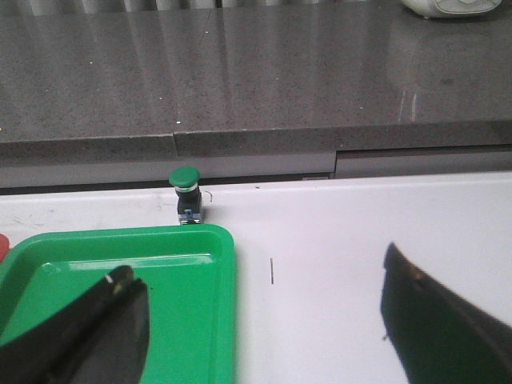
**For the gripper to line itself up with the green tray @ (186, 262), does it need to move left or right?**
left

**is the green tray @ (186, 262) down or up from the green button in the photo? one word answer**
down

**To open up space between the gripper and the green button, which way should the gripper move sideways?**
right

